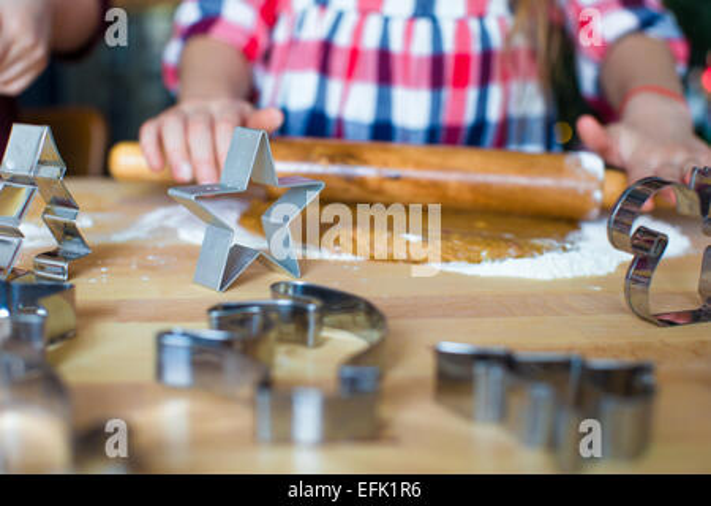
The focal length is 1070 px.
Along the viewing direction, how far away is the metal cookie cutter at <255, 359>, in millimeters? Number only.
446

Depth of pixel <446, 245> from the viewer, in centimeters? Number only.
62.5

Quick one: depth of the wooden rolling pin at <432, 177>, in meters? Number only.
0.692

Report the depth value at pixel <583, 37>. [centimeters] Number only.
90.3

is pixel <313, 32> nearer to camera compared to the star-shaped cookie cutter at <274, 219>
no

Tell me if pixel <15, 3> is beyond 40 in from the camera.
no

